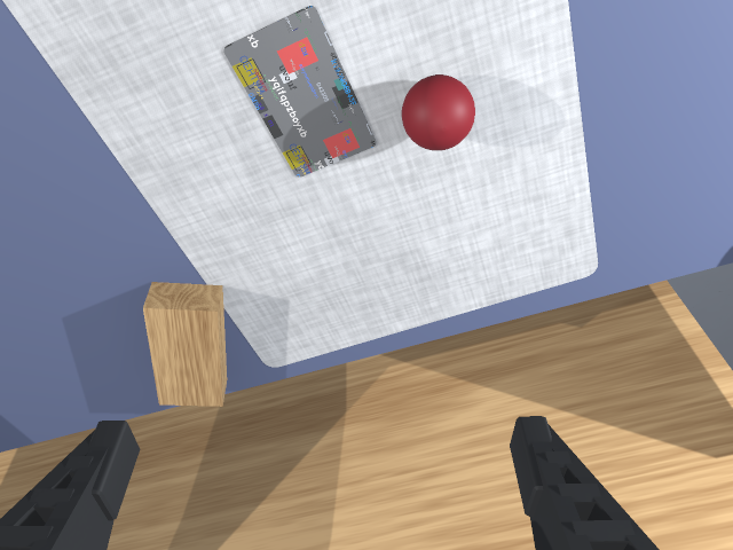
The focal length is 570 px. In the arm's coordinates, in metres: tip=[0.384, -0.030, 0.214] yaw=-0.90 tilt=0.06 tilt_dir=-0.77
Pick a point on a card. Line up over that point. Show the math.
Card: pixel (301, 92)
Going straight down, the gripper lands at: (321, 54)
Error right in the image: about -0.013 m
Error up in the image: about -0.021 m
Image right, in the arm's axes = (cos(yaw), sin(yaw)) = (cos(-0.90), sin(-0.90)) = (0.622, -0.783)
Image up, in the arm's axes = (-sin(yaw), cos(yaw)) = (0.783, 0.622)
Move = error right * image right + error up * image up = -0.013 * (0.622, -0.783) + (-0.021) * (0.783, 0.622) = (-0.025, -0.003) m
New position = tip + move = (0.384, -0.030) + (-0.025, -0.003) = (0.359, -0.033) m
Length of the move = sqrt((-0.025)^2 + (-0.003)^2) = 0.025 m
Lined up before the move (within 0.02 m)? 0.025 >= 0.02, so no
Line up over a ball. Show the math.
Ball: pixel (438, 112)
Going straight down, the gripper lands at: (321, 54)
Error right in the image: about 0.058 m
Error up in the image: about -0.019 m
Image right, in the arm's axes = (cos(yaw), sin(yaw)) = (cos(-0.90), sin(-0.90)) = (0.622, -0.783)
Image up, in the arm's axes = (-sin(yaw), cos(yaw)) = (0.783, 0.622)
Move = error right * image right + error up * image up = 0.058 * (0.622, -0.783) + (-0.019) * (0.783, 0.622) = (0.021, -0.057) m
New position = tip + move = (0.384, -0.030) + (0.021, -0.057) = (0.405, -0.087) m
Length of the move = sqrt(0.021^2 + (-0.057)^2) = 0.061 m
Lined up before the move (within 0.02 m)? 0.061 >= 0.02, so no
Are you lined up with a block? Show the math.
Block: pixel (187, 343)
Going straight down, the gripper lands at: (321, 54)
Error right in the image: about -0.105 m
Error up in the image: about -0.187 m
Image right, in the arm's axes = (cos(yaw), sin(yaw)) = (cos(-0.90), sin(-0.90)) = (0.622, -0.783)
Image up, in the arm's axes = (-sin(yaw), cos(yaw)) = (0.783, 0.622)
Move = error right * image right + error up * image up = -0.105 * (0.622, -0.783) + (-0.187) * (0.783, 0.622) = (-0.212, -0.034) m
New position = tip + move = (0.384, -0.030) + (-0.212, -0.034) = (0.172, -0.064) m
Length of the move = sqrt((-0.212)^2 + (-0.034)^2) = 0.215 m
Lined up (within 0.02 m)? 0.215 >= 0.02, so no
